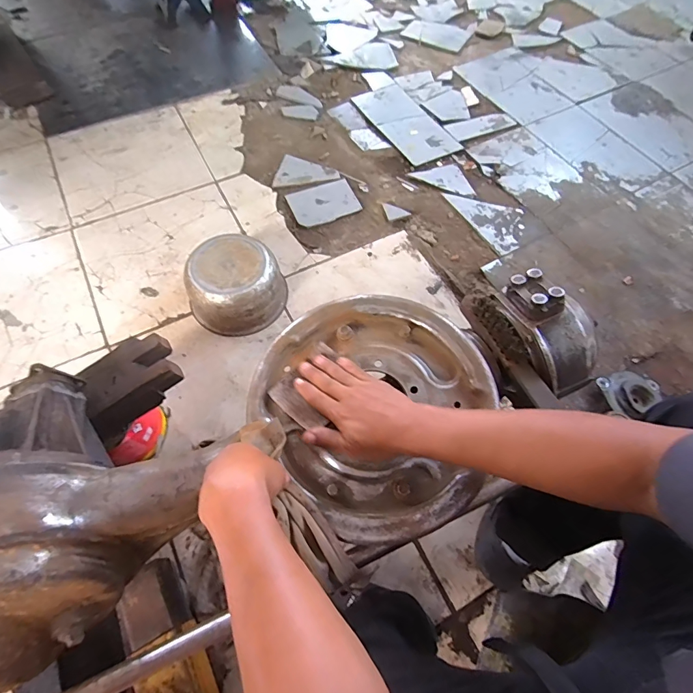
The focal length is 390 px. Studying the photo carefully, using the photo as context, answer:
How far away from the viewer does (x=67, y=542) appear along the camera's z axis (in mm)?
392

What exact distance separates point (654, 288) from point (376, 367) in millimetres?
898

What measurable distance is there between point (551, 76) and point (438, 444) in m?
1.636

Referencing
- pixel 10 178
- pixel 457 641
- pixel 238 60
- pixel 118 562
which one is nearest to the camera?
pixel 118 562

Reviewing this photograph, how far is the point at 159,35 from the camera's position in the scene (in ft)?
4.703

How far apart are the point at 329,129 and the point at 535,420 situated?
3.951 feet

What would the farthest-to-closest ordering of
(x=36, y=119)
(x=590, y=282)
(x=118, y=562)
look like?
(x=36, y=119) > (x=590, y=282) > (x=118, y=562)

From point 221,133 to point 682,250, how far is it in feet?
4.453

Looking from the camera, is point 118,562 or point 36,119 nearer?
point 118,562

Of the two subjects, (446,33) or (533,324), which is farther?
(446,33)

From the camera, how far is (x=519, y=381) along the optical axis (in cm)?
51.6

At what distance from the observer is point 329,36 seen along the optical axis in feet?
4.863

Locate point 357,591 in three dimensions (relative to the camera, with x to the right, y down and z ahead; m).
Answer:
(0.018, 0.388, 0.622)

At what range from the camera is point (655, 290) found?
98.7 cm

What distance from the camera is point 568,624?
500 mm

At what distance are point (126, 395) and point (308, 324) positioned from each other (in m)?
0.332

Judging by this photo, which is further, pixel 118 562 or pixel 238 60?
pixel 238 60

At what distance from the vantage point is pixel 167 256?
3.334 ft

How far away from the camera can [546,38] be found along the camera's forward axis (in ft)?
5.022

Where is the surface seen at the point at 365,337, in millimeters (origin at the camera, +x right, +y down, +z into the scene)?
(26, -13, 529)

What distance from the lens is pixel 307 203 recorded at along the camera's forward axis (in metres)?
1.108

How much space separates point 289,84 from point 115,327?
3.337 feet

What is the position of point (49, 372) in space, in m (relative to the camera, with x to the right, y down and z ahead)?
(-0.454, 0.039, 0.599)
